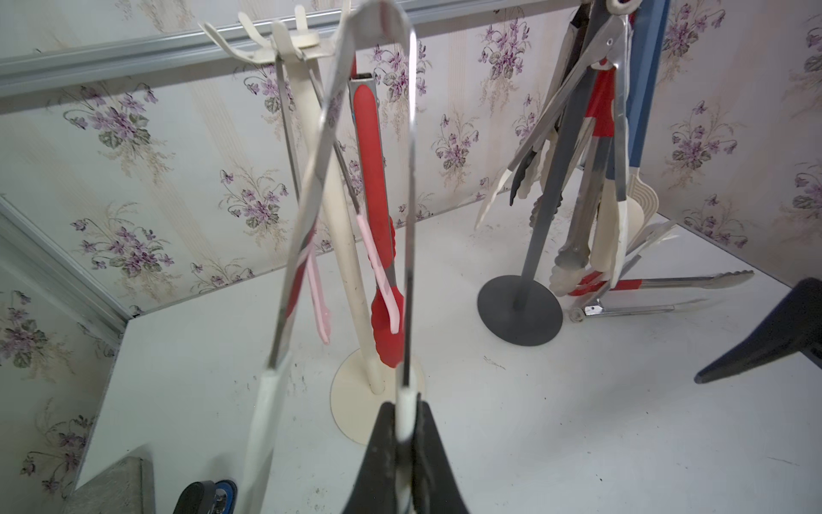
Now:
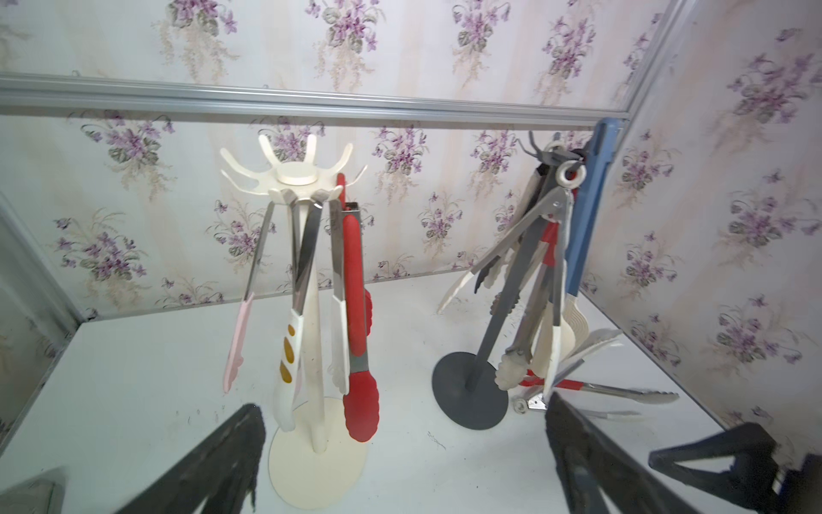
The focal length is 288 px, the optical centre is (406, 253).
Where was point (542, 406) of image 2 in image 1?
[600, 311]
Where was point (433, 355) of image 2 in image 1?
[474, 285]
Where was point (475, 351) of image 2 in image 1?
[519, 271]
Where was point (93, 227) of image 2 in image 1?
[110, 223]
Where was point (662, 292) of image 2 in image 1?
[719, 169]
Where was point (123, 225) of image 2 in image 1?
[137, 215]
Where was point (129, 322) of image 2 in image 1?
[171, 311]
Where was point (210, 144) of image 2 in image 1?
[198, 108]
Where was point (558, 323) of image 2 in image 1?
[623, 197]
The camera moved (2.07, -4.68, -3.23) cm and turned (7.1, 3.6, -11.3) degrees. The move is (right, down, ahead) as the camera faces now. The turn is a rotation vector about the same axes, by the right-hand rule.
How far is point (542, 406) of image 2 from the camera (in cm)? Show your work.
Match in image 1: (600, 311)
Lens distortion: small, but non-square pixels can throw off triangulation
Estimated depth ≈ 51.5 cm
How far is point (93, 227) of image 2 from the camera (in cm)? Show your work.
Match in image 1: (110, 223)
Lens distortion: small
With the camera's turn undone = (110, 223) rotated by (-7.1, -3.6, 11.3) degrees = (85, 196)
Shift in y = 196 − 227 = -31 px
Pixels from centre = 196 − 253 = -57 px
Depth = (focal length × move down − pixels from centre × move ahead) / shift = (288 × (-4.68) − (-57) × (-3.23)) / (-31) = (-1347.84 − 184.11) / (-31) = -1531.95 / (-31) = 49.4 cm
